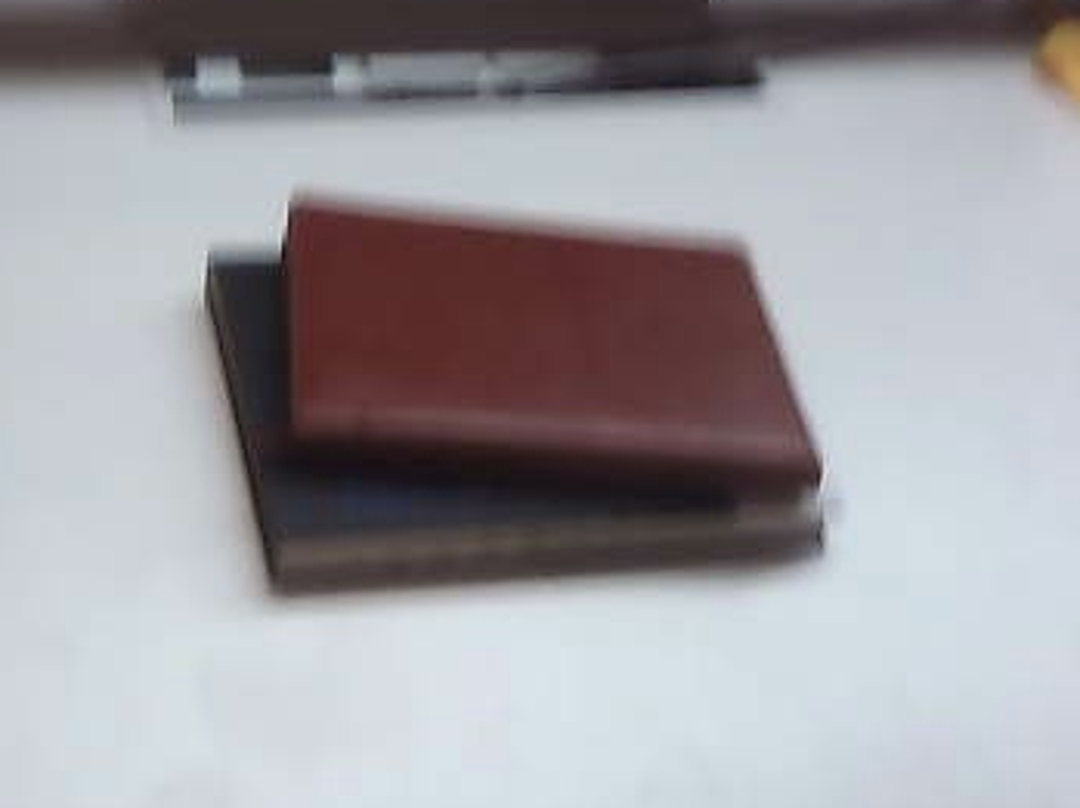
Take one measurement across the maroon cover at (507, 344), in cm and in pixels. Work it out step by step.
Physical size ~ 21.4 cm
Opposite edges: (290, 322), (783, 372)
Apparent size = sqrt((783 - 290)**2 + (372 - 322)**2) = 496 px
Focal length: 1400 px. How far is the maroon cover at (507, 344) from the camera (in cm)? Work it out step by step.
Depth = focal length * physical size / apparent size = 1400 * 21.4 / 496 = 60.4 cm
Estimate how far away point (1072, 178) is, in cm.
84.8
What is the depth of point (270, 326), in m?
0.611
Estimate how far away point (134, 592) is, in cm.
53.1
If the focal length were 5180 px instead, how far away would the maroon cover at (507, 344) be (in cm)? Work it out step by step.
Depth = focal length * physical size / apparent size = 5180 * 21.4 / 496 = 223.5 cm
